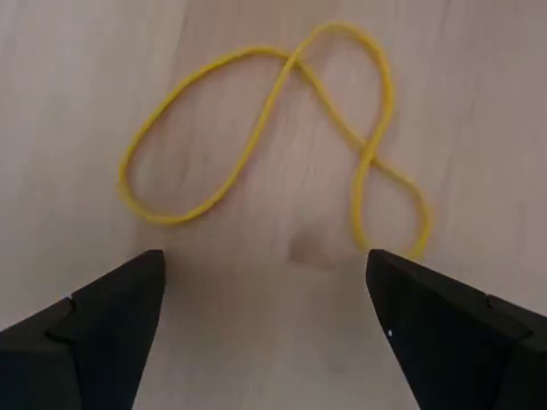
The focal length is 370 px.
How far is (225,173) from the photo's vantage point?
114 mm

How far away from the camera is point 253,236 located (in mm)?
116

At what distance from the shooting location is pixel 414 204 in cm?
12.7

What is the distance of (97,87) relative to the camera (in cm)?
10.6

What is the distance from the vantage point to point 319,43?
122 mm

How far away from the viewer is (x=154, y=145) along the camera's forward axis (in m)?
0.11

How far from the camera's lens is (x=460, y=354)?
0.241ft

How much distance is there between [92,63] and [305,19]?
2.70 inches

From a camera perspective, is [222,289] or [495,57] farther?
[495,57]

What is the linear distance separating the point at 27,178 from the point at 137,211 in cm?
3.3

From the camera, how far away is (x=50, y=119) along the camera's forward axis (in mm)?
103

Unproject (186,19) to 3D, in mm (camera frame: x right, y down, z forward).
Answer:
(-27, -58, 112)

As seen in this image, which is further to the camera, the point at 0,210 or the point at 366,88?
the point at 366,88

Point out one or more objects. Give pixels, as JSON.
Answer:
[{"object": "yellow rubber band", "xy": [263, 121]}]

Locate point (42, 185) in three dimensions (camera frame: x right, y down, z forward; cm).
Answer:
(-6.8, -0.6, 10.3)

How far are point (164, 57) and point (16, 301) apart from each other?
85mm

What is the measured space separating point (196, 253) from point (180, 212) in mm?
13

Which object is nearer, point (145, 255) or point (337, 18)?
point (145, 255)
